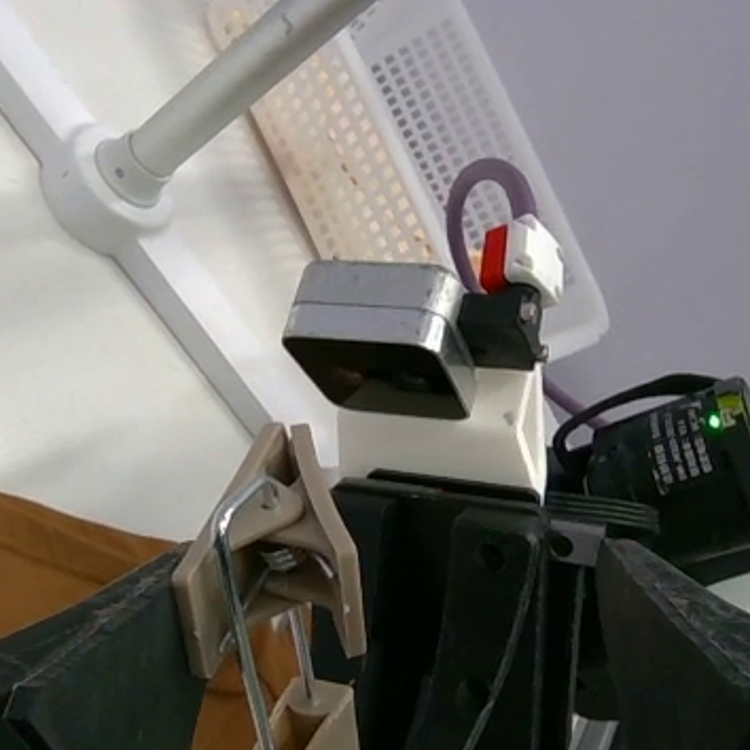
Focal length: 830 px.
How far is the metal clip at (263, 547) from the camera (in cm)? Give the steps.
Real span ≈ 2.7 cm
Opposite edges: (184, 560), (349, 534)
Span in pixels = √((349 - 184)² + (560 - 534)²) = 167 px
Distance from the camera = focal length · real span / span in pixels = 830 · 2.7 / 167 = 13.4 cm
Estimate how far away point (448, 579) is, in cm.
20.5
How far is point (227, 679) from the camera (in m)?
0.362
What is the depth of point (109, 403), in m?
0.371
